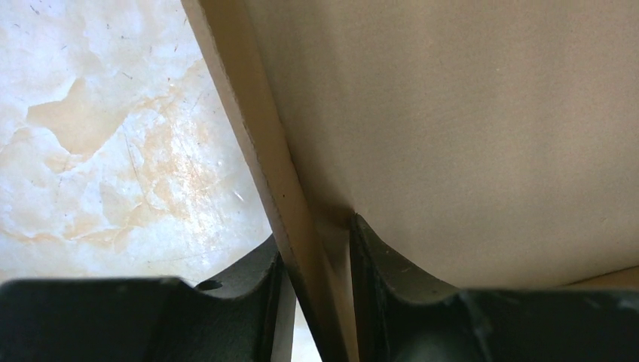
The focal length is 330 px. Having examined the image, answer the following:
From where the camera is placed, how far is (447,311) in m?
0.037

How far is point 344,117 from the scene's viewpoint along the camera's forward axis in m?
0.137

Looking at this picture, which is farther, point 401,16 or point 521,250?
point 521,250

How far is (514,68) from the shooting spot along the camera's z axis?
0.134 meters

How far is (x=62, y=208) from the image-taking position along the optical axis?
0.150 m

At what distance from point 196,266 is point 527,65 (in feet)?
0.571

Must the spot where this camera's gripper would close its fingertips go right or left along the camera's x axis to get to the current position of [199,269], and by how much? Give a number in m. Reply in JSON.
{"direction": "left", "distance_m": 0.062}

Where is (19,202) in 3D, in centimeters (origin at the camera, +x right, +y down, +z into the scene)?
(-14.2, 1.0, 14.9)

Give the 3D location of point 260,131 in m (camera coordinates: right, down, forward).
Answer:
(-0.019, -0.015, 0.098)

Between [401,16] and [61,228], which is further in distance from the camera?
[61,228]

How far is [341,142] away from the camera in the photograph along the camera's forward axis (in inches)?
5.50

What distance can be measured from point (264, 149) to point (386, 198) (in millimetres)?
72

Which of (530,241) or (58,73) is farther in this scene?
(530,241)

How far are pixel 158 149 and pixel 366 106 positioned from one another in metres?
0.093

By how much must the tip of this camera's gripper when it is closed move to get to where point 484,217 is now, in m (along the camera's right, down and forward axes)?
(0.075, -0.002, 0.003)

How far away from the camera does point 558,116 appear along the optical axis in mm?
140

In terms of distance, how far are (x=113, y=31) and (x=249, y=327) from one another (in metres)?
0.139

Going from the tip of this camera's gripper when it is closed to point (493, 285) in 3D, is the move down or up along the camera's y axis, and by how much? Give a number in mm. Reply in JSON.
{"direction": "down", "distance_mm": 33}

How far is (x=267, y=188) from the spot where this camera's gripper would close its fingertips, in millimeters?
66

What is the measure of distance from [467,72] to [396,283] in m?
0.100

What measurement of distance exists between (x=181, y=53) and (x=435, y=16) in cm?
10.4

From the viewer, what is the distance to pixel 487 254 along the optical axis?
0.517 ft

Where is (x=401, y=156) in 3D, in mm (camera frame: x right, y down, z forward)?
(33, -11, 143)

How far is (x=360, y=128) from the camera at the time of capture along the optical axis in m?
0.138

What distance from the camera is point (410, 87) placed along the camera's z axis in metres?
0.134
